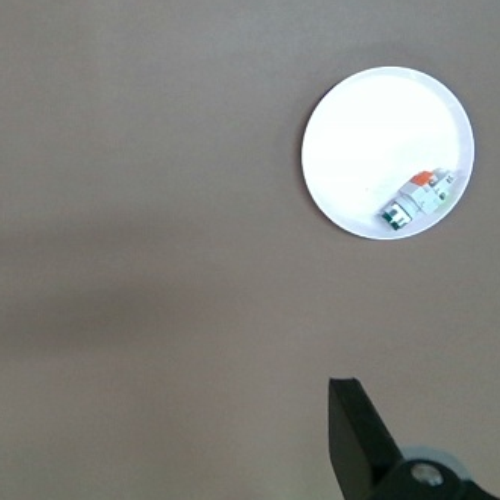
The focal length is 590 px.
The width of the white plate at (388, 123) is 18.5 cm.
